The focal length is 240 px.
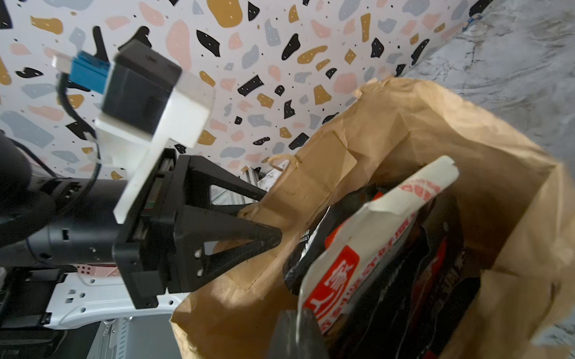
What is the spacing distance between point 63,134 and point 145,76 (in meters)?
0.505

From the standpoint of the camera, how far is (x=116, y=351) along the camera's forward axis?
24.39 inches

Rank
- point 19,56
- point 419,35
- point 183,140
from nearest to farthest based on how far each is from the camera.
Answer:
point 183,140, point 19,56, point 419,35

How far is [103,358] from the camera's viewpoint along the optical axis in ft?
2.058

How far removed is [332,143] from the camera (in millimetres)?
195

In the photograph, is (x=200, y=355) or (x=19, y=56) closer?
(x=200, y=355)

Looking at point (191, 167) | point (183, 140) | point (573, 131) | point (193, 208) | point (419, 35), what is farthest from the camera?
point (419, 35)

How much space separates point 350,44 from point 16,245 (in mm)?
559

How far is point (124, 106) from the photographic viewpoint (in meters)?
0.126

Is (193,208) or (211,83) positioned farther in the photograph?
(211,83)

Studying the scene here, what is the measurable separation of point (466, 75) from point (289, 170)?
0.460 m

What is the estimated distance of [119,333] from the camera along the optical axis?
64.3 cm

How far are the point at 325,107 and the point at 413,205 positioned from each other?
0.521m

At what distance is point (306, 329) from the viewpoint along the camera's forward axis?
0.076 metres

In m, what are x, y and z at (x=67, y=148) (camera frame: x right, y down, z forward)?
(-0.436, -0.057, 0.495)

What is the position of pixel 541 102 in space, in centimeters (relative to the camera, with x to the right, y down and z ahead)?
(40.0, -11.3, 36.0)

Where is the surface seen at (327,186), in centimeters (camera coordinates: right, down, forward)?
(3.4, 0.6, 20.1)

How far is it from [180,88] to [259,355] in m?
0.176

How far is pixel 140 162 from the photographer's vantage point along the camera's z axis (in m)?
0.140

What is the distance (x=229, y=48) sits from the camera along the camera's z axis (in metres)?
0.458

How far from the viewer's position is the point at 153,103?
12.4 centimetres

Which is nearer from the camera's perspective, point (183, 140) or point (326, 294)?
point (326, 294)
